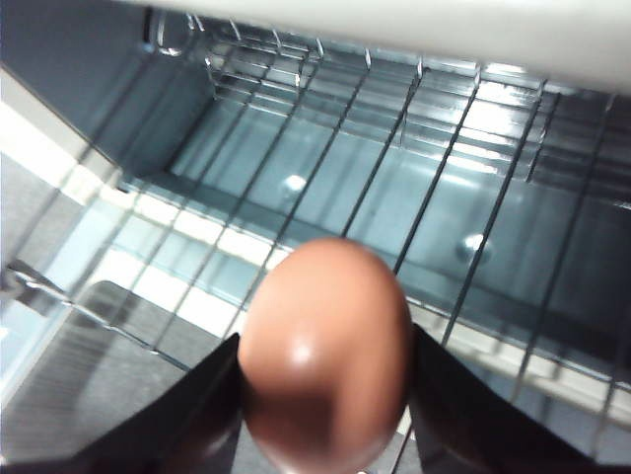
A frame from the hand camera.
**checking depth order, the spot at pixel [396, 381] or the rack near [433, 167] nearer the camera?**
The spot at pixel [396, 381]

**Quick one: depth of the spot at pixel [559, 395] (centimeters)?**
17.0 centimeters

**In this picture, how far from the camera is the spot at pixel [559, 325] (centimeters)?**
18.2 centimeters

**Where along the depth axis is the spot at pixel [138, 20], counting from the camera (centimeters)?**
23.0 centimeters

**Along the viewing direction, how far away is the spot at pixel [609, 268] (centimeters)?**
18.9 centimeters

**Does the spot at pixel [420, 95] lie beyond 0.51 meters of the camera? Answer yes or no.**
No

